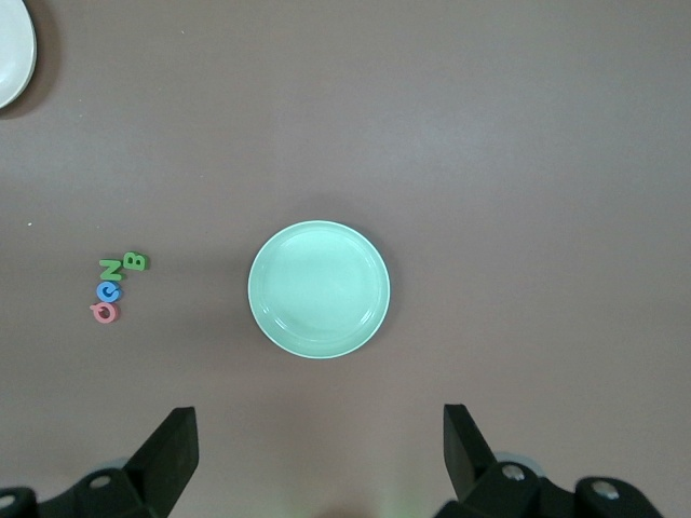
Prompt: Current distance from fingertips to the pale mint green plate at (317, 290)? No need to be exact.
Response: roughly 17 inches

